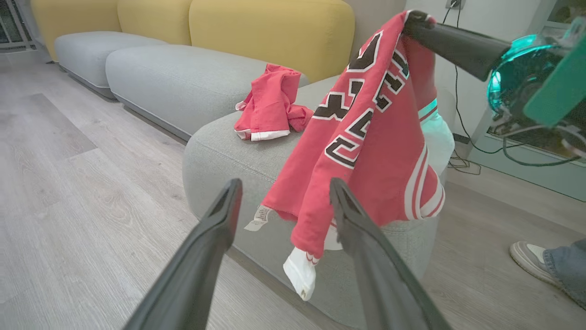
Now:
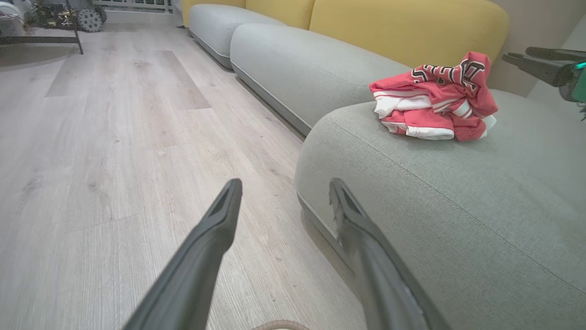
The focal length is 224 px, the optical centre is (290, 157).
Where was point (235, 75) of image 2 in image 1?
[122, 104]
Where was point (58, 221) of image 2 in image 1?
out of view
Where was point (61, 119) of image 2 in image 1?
out of view
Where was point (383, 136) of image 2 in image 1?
[236, 145]
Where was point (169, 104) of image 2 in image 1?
[44, 157]
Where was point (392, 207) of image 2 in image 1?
[251, 204]
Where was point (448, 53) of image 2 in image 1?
[310, 47]
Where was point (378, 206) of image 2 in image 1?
[243, 207]
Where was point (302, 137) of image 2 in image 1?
hidden
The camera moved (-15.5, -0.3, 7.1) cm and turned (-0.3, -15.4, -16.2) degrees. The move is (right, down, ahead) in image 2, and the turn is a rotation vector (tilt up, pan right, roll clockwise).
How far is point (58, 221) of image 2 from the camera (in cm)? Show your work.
Same point in image 1: out of view, so can't triangulate
Estimated depth ≈ 55.5 cm
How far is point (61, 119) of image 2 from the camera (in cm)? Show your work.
Same point in image 1: out of view, so can't triangulate
Estimated depth ≈ 91.2 cm
